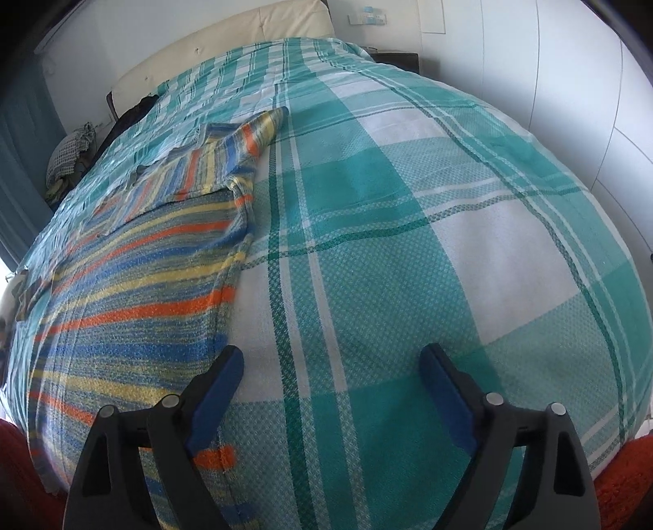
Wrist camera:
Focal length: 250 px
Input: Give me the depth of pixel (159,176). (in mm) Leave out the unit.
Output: 265
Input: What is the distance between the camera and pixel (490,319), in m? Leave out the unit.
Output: 0.104
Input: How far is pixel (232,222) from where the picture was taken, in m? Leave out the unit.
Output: 0.173
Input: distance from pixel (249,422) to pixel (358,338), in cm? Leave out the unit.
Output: 6.3
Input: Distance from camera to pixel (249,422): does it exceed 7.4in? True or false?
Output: false
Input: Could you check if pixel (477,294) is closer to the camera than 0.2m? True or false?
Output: true
